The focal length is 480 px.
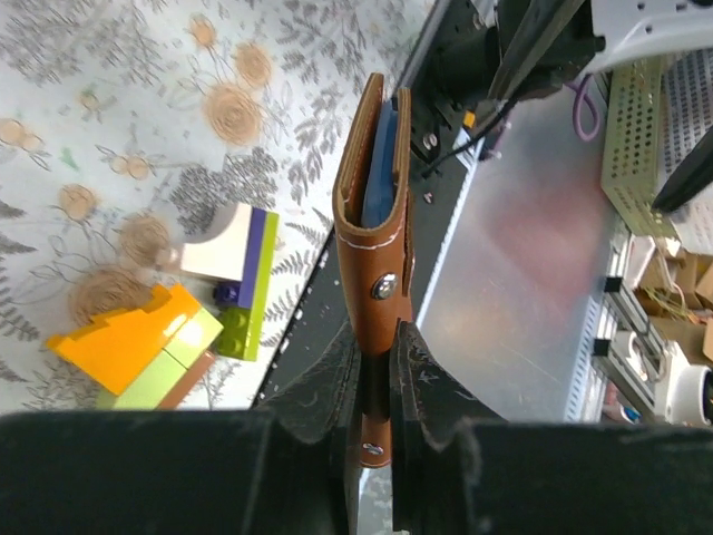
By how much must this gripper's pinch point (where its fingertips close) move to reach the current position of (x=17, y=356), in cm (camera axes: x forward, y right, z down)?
(10.2, -17.9, 2.5)

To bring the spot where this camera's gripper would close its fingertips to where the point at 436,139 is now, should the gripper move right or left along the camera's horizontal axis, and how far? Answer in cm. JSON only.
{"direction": "right", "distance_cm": 7.0}

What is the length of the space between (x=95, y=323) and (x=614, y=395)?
0.779 m

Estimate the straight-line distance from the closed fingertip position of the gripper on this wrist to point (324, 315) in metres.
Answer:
0.233

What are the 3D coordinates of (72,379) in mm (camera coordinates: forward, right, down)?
(266, -153, 61)

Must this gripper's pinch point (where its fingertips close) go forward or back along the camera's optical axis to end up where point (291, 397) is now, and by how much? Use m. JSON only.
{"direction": "back", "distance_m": 0.063}

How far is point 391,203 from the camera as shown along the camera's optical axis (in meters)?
0.104

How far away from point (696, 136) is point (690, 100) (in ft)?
0.223

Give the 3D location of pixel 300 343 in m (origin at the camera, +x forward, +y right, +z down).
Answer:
(0.364, -0.042, 0.058)

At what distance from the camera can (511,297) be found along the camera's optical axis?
0.564m

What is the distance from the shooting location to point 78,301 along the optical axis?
10.63 inches

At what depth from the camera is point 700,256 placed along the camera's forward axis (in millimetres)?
3111

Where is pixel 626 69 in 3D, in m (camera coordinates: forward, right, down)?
(0.787, 0.462, -0.338)

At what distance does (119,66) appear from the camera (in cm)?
28.8

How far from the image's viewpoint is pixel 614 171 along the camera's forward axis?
74.0cm

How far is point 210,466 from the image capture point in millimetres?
31

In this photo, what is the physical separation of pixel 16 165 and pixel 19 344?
0.092m

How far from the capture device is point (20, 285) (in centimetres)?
25.3

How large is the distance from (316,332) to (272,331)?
0.039 meters

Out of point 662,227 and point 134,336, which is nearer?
point 134,336

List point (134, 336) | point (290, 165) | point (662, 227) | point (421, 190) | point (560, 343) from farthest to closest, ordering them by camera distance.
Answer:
point (662, 227) > point (560, 343) > point (421, 190) > point (290, 165) > point (134, 336)

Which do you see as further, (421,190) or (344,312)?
(421,190)

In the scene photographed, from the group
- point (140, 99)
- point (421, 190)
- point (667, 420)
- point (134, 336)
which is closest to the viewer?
point (134, 336)

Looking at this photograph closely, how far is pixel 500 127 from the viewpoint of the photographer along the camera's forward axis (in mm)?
553

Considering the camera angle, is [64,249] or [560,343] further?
[560,343]

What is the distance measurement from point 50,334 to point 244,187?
146 mm

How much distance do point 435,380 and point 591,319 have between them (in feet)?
2.345
